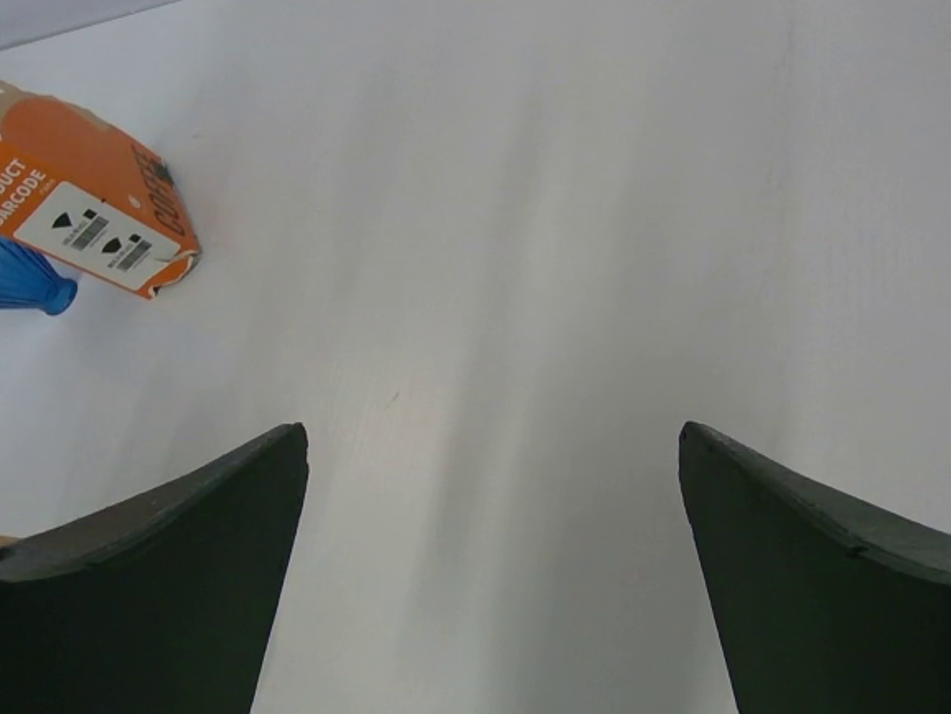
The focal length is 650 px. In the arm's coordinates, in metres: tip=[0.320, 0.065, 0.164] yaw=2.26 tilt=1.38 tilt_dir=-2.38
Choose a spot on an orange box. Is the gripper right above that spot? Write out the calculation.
Orange box: pixel (68, 187)
Spot straight below the gripper: (619, 555)
Gap right in the picture ≈ -0.279 m
Gap up in the picture ≈ 0.208 m
Picture right, in the arm's axes = (cos(yaw), sin(yaw)) = (cos(2.26), sin(2.26)) = (-0.636, 0.772)
Picture up, in the arm's axes = (-sin(yaw), cos(yaw)) = (-0.772, -0.636)
Move = gap right × picture right + gap up × picture up = -0.279 × (-0.636, 0.772) + 0.208 × (-0.772, -0.636) = (0.017, -0.348) m
New position = tip + move = (0.320, 0.065) + (0.017, -0.348) = (0.337, -0.283) m
Distance to move = √(0.017² + (-0.348)²) = 0.348 m
Lined up (within 0.02 m)? 0.348 ≥ 0.02, so no
